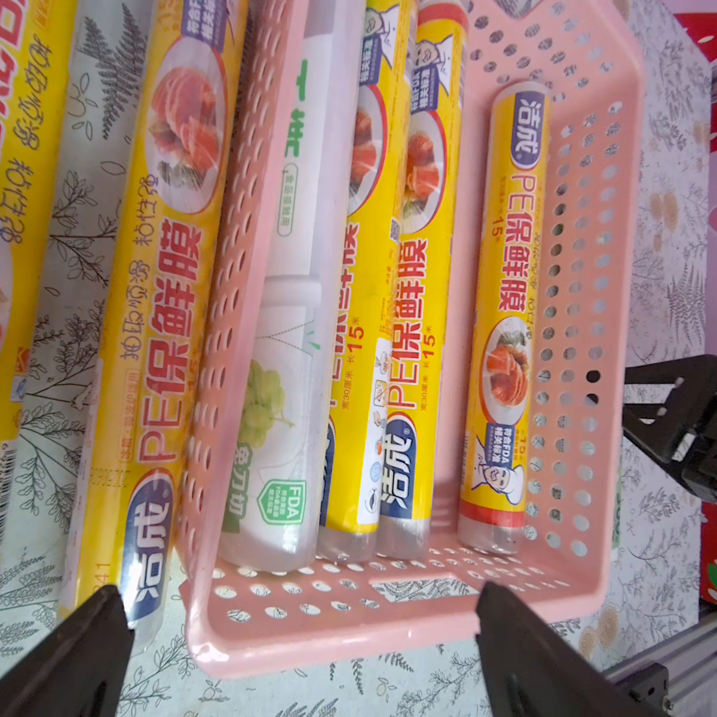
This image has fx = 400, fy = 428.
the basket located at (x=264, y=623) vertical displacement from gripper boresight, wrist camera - down by 5.0 centimetres
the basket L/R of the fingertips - left
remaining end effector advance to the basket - 2.6 centimetres
